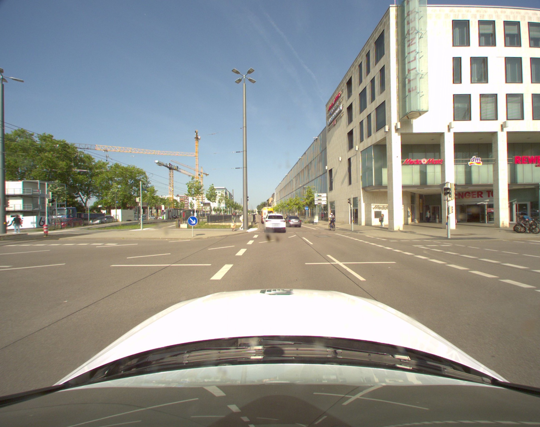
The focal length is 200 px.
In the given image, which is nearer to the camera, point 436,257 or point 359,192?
point 436,257

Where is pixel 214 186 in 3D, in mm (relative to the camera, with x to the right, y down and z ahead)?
(-10215, -4341, 34680)

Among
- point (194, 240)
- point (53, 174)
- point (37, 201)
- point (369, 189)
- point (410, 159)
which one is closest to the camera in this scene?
point (194, 240)

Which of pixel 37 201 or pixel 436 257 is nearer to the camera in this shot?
pixel 436 257

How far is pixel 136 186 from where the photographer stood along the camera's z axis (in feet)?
209

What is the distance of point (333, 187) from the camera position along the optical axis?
3387 cm

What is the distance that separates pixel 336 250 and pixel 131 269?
24.3 ft

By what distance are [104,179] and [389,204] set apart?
70.1 meters

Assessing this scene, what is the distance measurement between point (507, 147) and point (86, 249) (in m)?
38.4

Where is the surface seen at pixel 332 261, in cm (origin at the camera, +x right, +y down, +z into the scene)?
(196, 161, 676)

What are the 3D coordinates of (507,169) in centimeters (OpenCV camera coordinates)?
(2637, -479, 2276)

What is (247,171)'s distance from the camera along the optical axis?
19.4 metres

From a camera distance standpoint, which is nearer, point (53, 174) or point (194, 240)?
point (194, 240)

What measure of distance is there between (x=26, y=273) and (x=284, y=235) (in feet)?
40.2

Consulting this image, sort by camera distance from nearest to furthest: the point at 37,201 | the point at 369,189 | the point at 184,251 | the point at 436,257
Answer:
the point at 436,257
the point at 184,251
the point at 369,189
the point at 37,201

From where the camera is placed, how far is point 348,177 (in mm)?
28378

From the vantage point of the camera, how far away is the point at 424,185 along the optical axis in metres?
22.8

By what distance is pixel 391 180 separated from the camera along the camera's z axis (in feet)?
63.4

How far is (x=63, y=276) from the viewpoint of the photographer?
523cm

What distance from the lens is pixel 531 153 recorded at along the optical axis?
22749mm

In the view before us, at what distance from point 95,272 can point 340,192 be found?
30021 millimetres

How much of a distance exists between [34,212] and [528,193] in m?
78.3

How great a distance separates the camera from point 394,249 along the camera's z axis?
9006 mm
